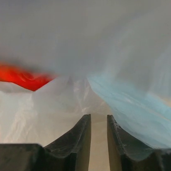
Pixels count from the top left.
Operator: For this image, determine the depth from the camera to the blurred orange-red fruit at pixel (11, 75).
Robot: 19 centimetres
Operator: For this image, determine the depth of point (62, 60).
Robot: 19 centimetres
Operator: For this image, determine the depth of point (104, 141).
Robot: 18 centimetres
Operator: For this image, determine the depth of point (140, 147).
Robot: 8 centimetres
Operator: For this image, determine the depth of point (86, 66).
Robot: 19 centimetres
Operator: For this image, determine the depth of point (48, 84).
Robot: 18 centimetres
